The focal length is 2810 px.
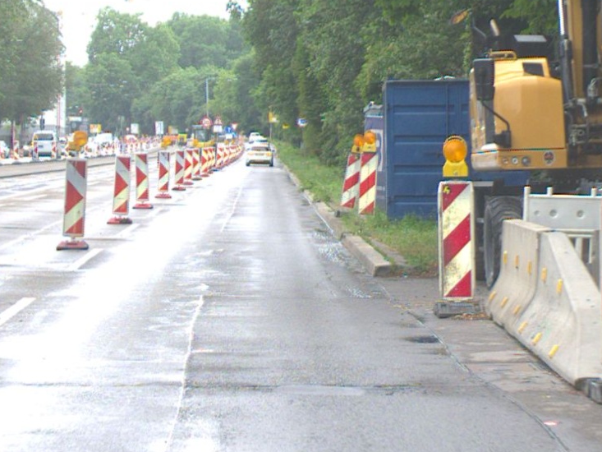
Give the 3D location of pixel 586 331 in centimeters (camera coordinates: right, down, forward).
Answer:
(190, 70, 1872)

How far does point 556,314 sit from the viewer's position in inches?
817

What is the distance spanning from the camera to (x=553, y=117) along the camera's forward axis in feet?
95.8

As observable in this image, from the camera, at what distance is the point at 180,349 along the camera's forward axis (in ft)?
64.7

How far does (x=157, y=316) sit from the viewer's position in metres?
23.7

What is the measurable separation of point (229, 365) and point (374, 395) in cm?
219

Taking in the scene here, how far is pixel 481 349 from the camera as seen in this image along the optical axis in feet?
67.5

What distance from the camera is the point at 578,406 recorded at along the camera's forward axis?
640 inches

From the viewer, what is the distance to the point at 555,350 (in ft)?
65.9

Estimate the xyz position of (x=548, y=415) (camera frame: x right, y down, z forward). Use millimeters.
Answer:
(1364, 1040, 15586)

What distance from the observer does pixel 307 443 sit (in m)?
14.2

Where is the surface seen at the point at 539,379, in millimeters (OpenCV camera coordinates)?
(1499, 955, 17744)

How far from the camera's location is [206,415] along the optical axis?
15.5 meters
